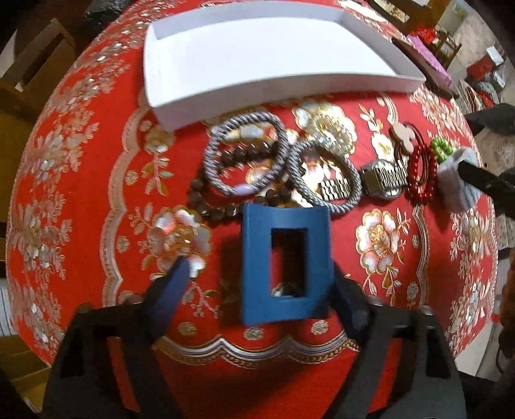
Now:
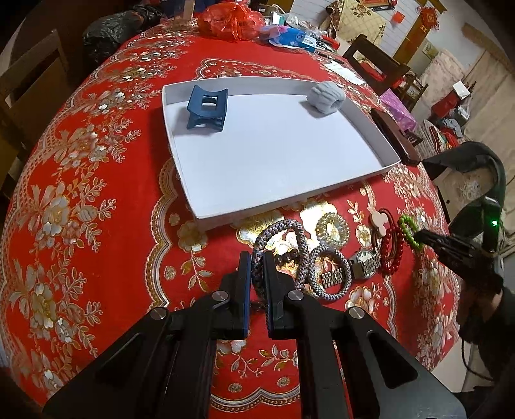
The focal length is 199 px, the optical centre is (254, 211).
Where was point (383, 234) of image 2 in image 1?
[410, 150]
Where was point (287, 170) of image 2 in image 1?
[279, 70]
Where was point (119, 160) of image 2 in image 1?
[108, 91]
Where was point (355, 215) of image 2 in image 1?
[370, 122]
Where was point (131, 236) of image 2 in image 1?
[105, 149]
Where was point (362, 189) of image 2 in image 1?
[380, 99]
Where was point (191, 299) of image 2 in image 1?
[146, 205]
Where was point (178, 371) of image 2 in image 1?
on the gripper
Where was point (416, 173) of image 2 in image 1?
[449, 107]
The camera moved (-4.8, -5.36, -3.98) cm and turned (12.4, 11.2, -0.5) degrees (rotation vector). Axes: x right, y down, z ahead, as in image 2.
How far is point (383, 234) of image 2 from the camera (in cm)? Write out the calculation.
Match in image 1: (410, 150)
Lens distortion: too large to triangulate
Depth by eye ≈ 22.1 cm
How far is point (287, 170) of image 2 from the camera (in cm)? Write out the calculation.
Match in image 1: (279, 70)
Lens distortion: too large to triangulate
Depth by eye ≈ 23.0 cm
